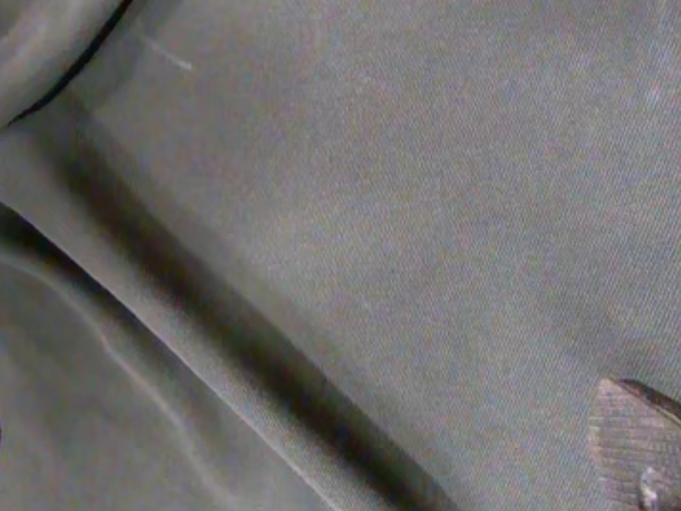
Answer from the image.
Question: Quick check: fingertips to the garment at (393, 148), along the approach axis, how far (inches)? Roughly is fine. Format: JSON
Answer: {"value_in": 4}

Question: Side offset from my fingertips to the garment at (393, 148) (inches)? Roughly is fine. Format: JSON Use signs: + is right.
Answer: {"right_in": 1}

